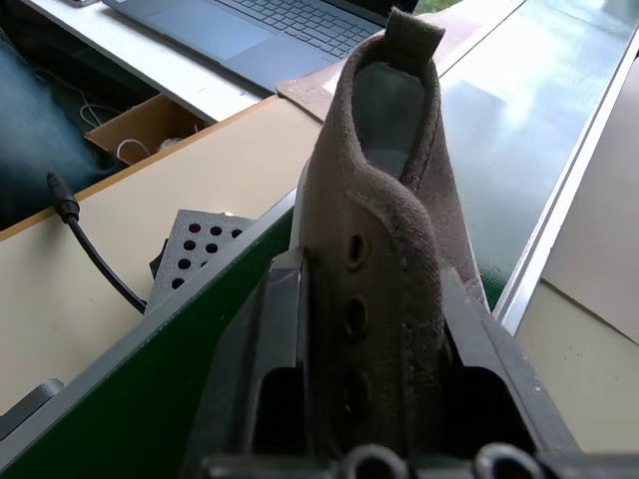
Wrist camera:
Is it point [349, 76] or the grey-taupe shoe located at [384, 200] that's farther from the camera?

point [349, 76]

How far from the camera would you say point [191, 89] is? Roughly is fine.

39 cm

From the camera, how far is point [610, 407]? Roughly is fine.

19 cm

